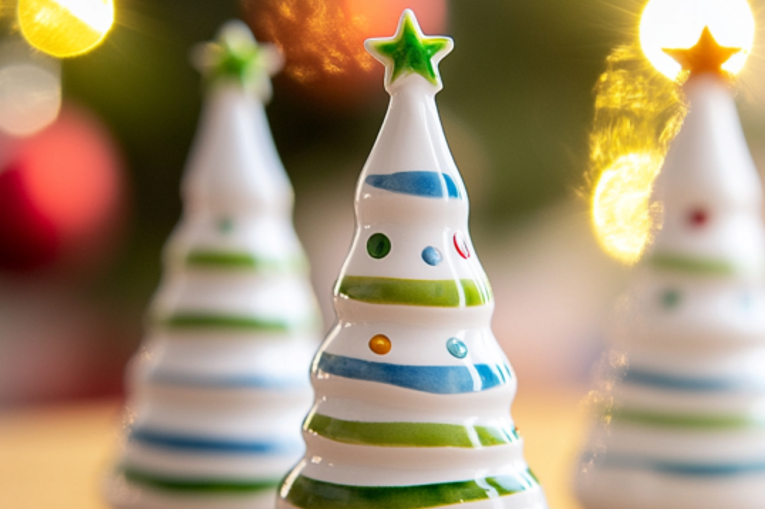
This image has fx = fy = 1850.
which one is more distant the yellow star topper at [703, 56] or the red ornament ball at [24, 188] The red ornament ball
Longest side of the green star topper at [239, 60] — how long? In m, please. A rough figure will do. 0.02 meters
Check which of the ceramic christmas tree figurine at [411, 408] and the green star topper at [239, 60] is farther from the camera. The green star topper
